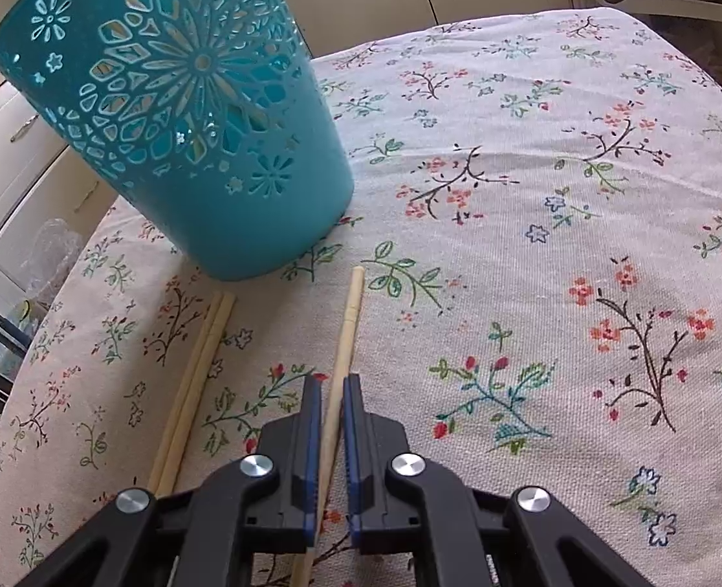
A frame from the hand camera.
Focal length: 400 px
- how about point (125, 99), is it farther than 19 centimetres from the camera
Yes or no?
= no
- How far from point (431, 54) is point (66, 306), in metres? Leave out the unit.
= 0.344
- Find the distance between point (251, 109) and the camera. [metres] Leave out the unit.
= 0.128
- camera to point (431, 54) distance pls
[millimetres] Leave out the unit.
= 270
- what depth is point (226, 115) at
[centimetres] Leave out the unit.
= 12.3
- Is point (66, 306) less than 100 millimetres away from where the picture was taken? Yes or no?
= no
